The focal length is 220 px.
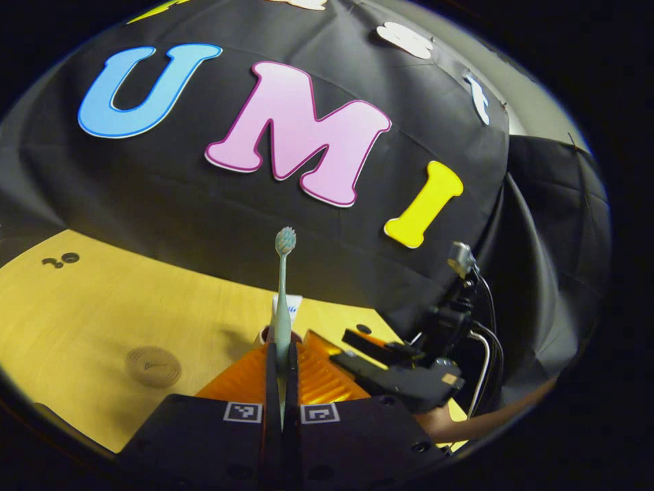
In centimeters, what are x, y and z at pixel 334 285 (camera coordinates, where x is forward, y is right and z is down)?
(64.7, 2.4, 13.5)

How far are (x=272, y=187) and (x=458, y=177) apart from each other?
603 millimetres

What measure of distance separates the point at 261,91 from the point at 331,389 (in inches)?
20.23

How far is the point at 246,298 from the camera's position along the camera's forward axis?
50.7 centimetres

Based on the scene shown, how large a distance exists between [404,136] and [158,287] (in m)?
0.737

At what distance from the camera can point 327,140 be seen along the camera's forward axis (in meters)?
0.436

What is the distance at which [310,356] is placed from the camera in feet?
0.361

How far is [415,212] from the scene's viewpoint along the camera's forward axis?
602 millimetres

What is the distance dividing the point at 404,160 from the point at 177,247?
636mm

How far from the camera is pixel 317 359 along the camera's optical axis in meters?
0.108

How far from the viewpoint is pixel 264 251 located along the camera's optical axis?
526 millimetres

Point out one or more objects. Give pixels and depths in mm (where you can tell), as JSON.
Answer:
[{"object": "toothbrush", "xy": [283, 300]}, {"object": "coaster", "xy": [153, 366], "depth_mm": 198}]

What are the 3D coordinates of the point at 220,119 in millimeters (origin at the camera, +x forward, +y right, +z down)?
(329, -195, -290)

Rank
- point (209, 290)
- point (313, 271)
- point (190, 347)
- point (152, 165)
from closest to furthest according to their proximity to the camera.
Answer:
point (190, 347), point (152, 165), point (209, 290), point (313, 271)

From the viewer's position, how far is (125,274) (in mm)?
334

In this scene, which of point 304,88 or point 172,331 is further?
point 304,88

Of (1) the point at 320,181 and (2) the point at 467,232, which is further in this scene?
(2) the point at 467,232

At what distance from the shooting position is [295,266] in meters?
0.577
